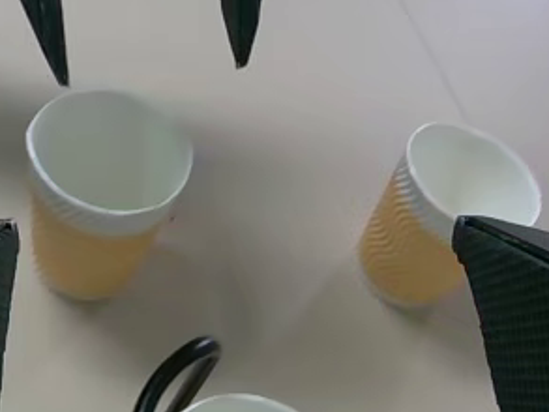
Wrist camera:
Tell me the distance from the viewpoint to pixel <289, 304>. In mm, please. 410 mm.
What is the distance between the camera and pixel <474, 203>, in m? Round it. 0.42 m.
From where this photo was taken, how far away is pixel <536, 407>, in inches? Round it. 4 in.
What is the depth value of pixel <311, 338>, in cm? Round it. 40 cm.
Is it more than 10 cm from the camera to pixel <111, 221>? Yes.
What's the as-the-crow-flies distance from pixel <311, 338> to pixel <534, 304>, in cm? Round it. 32 cm.
